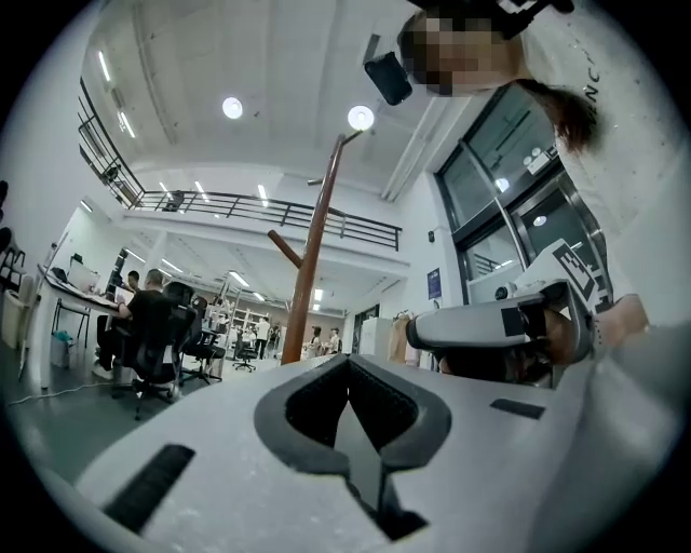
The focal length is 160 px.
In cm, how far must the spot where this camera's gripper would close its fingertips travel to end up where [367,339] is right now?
369.2

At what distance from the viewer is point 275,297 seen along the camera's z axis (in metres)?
5.118

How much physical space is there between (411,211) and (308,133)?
3.133 meters

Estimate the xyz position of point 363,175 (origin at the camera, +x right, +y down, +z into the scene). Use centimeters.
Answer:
(43.9, -270.6, 398.1)

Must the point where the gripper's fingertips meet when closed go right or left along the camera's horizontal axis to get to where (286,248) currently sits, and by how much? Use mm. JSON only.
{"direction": "left", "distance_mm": 130}

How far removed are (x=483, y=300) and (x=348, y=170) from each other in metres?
4.186

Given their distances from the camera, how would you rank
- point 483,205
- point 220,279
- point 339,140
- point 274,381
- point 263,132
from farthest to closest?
point 263,132 > point 220,279 > point 483,205 > point 339,140 > point 274,381

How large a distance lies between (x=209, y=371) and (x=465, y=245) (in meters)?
4.838

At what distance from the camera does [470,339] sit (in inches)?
3.52

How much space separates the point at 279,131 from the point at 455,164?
420.4cm

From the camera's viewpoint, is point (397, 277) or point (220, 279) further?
point (397, 277)

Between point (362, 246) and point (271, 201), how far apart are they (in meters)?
2.338

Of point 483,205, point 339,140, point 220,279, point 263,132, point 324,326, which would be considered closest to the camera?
point 339,140

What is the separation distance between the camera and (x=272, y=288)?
16.561ft

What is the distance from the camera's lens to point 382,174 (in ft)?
12.804

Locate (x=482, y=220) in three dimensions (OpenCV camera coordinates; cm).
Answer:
(207.0, -84.4, 201.4)

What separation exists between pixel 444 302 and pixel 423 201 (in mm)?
2188

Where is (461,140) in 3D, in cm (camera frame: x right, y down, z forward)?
(230.4, -272.0, 231.0)

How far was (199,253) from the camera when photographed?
11.296 feet

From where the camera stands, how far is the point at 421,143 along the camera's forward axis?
2810mm

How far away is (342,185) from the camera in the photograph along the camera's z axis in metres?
4.103

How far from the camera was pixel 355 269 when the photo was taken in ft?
11.255

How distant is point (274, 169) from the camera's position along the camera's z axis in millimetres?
3724

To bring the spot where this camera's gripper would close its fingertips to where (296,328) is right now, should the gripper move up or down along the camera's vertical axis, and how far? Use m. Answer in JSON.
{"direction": "down", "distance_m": 0.040}

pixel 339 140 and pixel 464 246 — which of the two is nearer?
pixel 339 140

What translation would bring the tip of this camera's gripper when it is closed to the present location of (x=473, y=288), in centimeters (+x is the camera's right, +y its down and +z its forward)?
(195.1, 15.1, 204.8)
